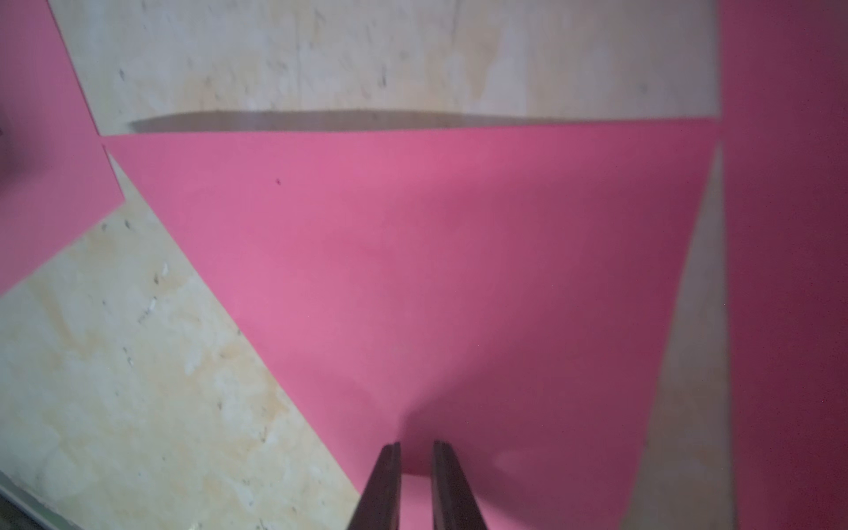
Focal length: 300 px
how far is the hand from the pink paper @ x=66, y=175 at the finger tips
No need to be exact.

19 cm

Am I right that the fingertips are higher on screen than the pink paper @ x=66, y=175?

no

